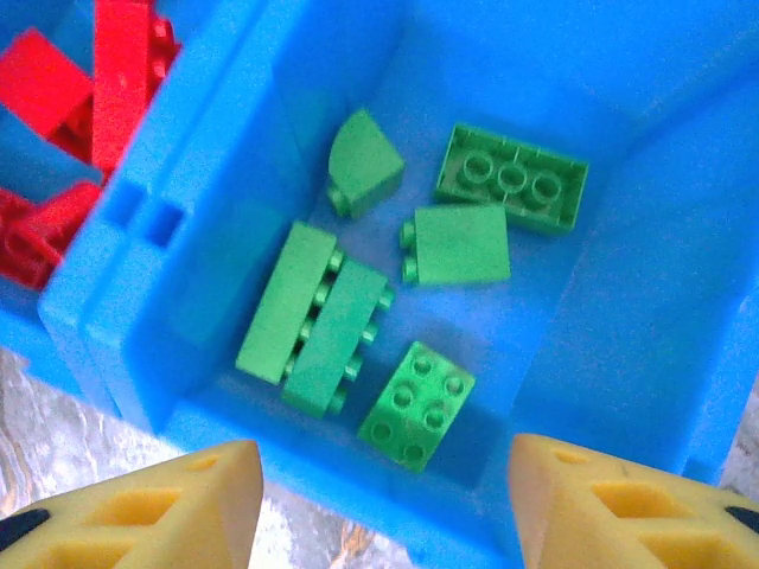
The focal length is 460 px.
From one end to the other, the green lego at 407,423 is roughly 47 mm.
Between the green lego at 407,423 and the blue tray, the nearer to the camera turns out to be the blue tray.
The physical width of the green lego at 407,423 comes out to 31 mm.
